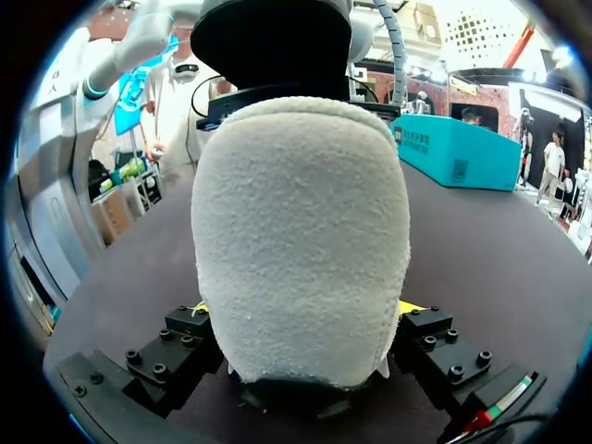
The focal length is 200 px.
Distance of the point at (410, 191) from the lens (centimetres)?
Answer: The point at (410, 191) sits about 30.2 centimetres away.
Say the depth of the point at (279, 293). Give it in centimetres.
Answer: I'd say 4.7 centimetres.
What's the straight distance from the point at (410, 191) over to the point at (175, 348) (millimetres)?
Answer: About 355 millimetres.
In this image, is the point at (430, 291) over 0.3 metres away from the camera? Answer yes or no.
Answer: no
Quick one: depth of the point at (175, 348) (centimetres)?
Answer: Estimated at 4.9 centimetres.
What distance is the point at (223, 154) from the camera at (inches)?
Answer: The camera is 1.8 inches from the point at (223, 154).
